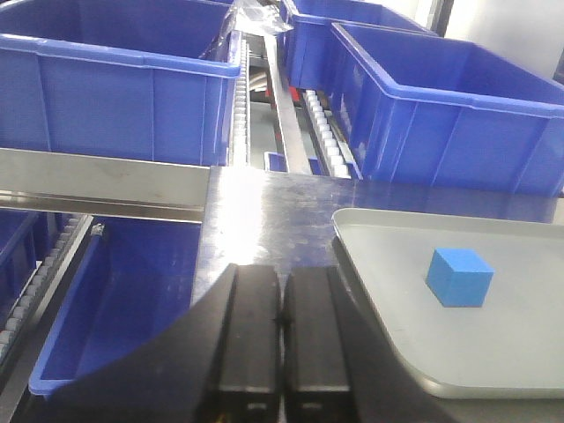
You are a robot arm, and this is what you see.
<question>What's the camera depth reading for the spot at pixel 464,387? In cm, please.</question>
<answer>26.7 centimeters</answer>
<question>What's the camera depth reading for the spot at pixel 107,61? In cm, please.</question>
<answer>51.2 centimeters</answer>
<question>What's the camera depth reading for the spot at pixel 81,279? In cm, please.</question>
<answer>111.9 centimeters</answer>
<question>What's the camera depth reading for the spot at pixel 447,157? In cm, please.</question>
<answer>62.5 centimeters</answer>
